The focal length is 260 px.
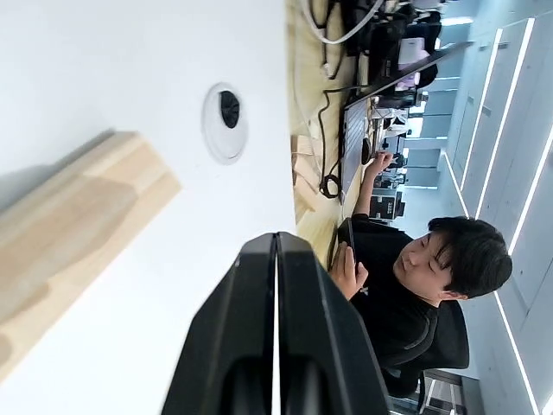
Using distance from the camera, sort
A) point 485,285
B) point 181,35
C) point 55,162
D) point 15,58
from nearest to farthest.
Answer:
point 15,58, point 55,162, point 181,35, point 485,285

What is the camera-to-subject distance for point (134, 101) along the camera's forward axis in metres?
0.137

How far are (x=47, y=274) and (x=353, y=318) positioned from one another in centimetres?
11.0

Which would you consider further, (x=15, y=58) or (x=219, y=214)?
(x=219, y=214)

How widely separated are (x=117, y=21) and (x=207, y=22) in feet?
0.245

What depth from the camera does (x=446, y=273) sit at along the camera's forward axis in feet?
2.313

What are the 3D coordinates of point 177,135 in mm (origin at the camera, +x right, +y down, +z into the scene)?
(-63, -56, 168)

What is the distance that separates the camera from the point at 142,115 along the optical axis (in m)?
0.143

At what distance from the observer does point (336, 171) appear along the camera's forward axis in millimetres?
693

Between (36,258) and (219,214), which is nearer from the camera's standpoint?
(36,258)

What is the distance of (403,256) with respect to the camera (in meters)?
0.797

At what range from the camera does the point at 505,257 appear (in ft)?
2.123

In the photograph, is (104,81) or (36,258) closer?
(36,258)

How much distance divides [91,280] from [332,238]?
70.1 centimetres

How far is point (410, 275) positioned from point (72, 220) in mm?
839

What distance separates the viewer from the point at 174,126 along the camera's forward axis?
0.164 meters

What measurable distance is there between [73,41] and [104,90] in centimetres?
2.1

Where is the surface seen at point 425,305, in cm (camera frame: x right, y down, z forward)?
(44.3, 24.5, 78.0)

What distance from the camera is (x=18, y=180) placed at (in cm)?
9.9

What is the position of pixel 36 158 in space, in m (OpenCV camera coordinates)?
(-0.094, -0.025, 0.103)

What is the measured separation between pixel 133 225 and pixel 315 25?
40.5cm

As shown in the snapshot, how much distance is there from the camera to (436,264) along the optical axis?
2.350ft

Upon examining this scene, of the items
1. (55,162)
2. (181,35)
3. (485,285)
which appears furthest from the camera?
(485,285)
